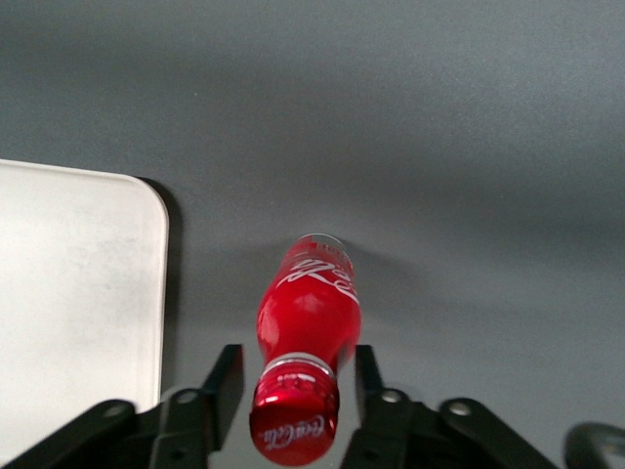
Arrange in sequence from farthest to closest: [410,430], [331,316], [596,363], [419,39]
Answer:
[596,363], [419,39], [331,316], [410,430]

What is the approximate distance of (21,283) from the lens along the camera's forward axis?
0.294 m

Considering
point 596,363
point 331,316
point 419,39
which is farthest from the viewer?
point 596,363

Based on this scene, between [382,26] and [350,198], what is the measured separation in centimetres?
12.2

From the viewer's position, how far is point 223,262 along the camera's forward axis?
290 millimetres

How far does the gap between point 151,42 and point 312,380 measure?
26.2 centimetres

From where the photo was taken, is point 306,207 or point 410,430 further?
point 306,207

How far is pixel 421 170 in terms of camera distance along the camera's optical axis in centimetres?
27.7

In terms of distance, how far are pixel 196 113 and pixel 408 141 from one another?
0.155 m

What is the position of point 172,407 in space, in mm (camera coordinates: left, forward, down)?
(39, 102, 47)

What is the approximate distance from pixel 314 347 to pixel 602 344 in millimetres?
289

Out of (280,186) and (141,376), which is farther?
(141,376)

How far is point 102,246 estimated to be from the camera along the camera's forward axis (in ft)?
0.946

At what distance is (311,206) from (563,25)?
21.7 centimetres

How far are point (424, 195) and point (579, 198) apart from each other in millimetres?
117

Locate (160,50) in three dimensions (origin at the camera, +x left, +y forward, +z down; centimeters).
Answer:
(11.1, 26.5, -13.1)

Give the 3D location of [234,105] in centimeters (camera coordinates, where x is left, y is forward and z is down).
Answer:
(5.9, 27.0, -9.4)

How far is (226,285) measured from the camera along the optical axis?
294 mm

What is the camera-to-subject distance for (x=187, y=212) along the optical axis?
0.932ft

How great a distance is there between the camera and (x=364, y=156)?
276 millimetres

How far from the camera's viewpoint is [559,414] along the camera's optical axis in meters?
0.311

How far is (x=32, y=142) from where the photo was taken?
0.276m

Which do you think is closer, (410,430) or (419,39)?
(410,430)
